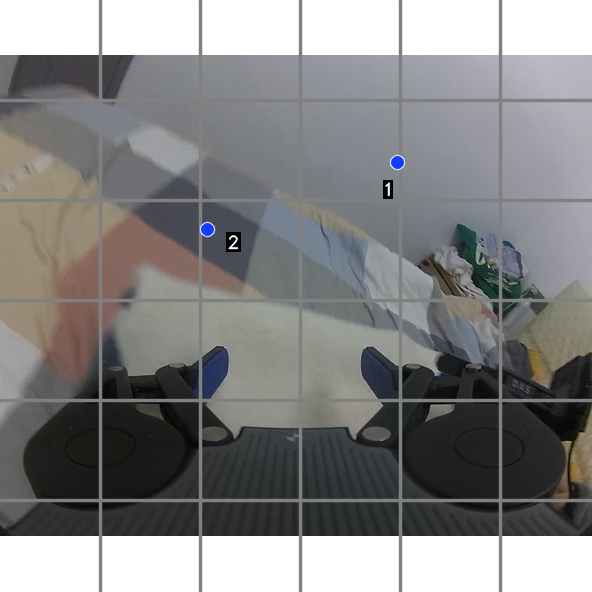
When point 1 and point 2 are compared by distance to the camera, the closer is point 2.
